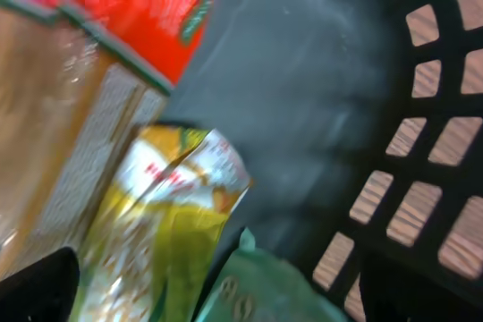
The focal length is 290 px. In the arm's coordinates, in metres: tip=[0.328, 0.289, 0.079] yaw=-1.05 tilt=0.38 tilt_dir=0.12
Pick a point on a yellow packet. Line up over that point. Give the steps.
Yellow packet: at (168, 215)
Going straight down, the gripper lands at: (201, 233)
Error right in the picture ≈ -0.014 m
Error up in the picture ≈ 0.009 m
Picture right, in the arm's axes = (cos(yaw), sin(yaw)) = (cos(-1.05), sin(-1.05)) = (0.498, -0.867)
Picture up, in the arm's axes = (-sin(yaw), cos(yaw)) = (0.867, 0.498)
Move = error right × picture right + error up × picture up = -0.014 × (0.498, -0.867) + 0.009 × (0.867, 0.498) = (0.001, 0.017) m
Goal = tip + move = (0.328, 0.289) + (0.001, 0.017) = (0.329, 0.306) m
Distance to move = √(0.001² + 0.017²) = 0.017 m
Lined up already (within 0.02 m)? 0.017 < 0.02, so yes
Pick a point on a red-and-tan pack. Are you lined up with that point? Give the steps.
Red-and-tan pack: at (44, 134)
Going straight down, the gripper lands at: (201, 233)
Error right in the picture ≈ -0.058 m
Error up in the picture ≈ 0.042 m
Picture right, in the arm's axes = (cos(yaw), sin(yaw)) = (cos(-1.05), sin(-1.05)) = (0.498, -0.867)
Picture up, in the arm's axes = (-sin(yaw), cos(yaw)) = (0.867, 0.498)
Move = error right × picture right + error up × picture up = -0.058 × (0.498, -0.867) + 0.042 × (0.867, 0.498) = (0.008, 0.071) m
Goal = tip + move = (0.328, 0.289) + (0.008, 0.071) = (0.336, 0.360) m
Distance to move = √(0.008² + 0.071²) = 0.071 m
Lined up (within 0.02 m)? 0.071 ≥ 0.02, so no
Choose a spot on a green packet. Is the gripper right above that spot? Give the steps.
Green packet: at (286, 286)
Going straight down, the gripper lands at: (201, 233)
Error right in the picture ≈ 0.040 m
Error up in the picture ≈ -0.027 m
Picture right, in the arm's axes = (cos(yaw), sin(yaw)) = (cos(-1.05), sin(-1.05)) = (0.498, -0.867)
Picture up, in the arm's axes = (-sin(yaw), cos(yaw)) = (0.867, 0.498)
Move = error right × picture right + error up × picture up = 0.040 × (0.498, -0.867) + (-0.027) × (0.867, 0.498) = (-0.003, -0.048) m
Goal = tip + move = (0.328, 0.289) + (-0.003, -0.048) = (0.325, 0.241) m
Distance to move = √((-0.003)² + (-0.048)²) = 0.048 m
Lined up (within 0.02 m)? 0.048 ≥ 0.02, so no
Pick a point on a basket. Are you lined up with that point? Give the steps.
Basket: at (428, 170)
Going straight down, the gripper lands at: (201, 233)
Error right in the picture ≈ 0.096 m
Error up in the picture ≈ 0.028 m
Picture right, in the arm's axes = (cos(yaw), sin(yaw)) = (cos(-1.05), sin(-1.05)) = (0.498, -0.867)
Picture up, in the arm's axes = (-sin(yaw), cos(yaw)) = (0.867, 0.498)
Move = error right × picture right + error up × picture up = 0.096 × (0.498, -0.867) + 0.028 × (0.867, 0.498) = (0.072, -0.069) m
Goal = tip + move = (0.328, 0.289) + (0.072, -0.069) = (0.400, 0.220) m
Distance to move = √(0.072² + (-0.069)²) = 0.100 m
Lined up (within 0.02 m)? 0.100 ≥ 0.02, so no
